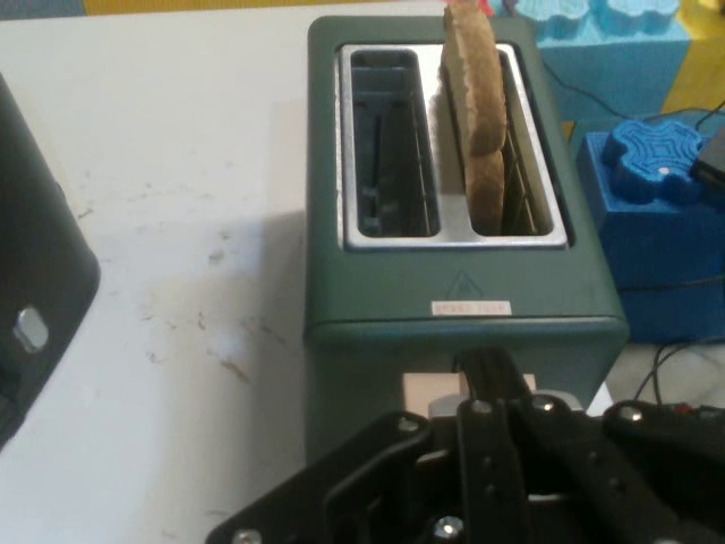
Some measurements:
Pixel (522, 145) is 15.1 cm above the work surface.
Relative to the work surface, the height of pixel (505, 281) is 15.6 cm.
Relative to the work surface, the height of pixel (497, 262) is 15.6 cm.
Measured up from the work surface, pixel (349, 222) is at 15.6 cm.
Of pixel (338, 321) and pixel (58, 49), pixel (338, 321) is higher.
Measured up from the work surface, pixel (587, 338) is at 14.9 cm.
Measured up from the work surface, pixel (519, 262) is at 15.6 cm.
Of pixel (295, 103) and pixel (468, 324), pixel (295, 103) is lower.
